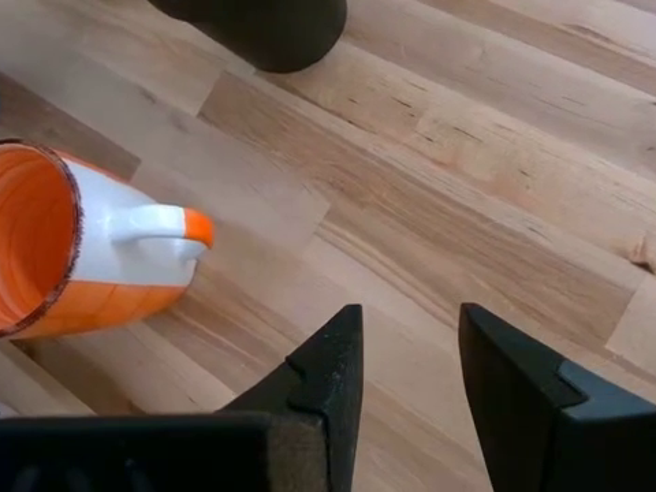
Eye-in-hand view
> Tell me the distance from the viewpoint to pixel 115,349. I need it in millimetres. Digits only.
302
> Tell me the distance from the viewpoint to the orange mug at 37,246. I need it in millimetres. Digits only.
253
> Tell me the distance from the viewpoint to pixel 345,190. I need it in millimetres. Digits only.
271
